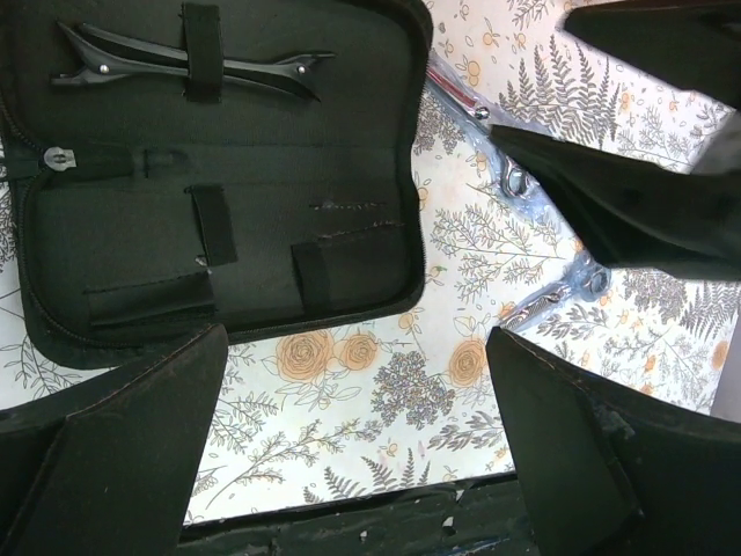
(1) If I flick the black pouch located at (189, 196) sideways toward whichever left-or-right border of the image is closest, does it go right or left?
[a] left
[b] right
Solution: [a] left
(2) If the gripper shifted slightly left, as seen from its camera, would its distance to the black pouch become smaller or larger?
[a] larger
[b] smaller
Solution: [b] smaller
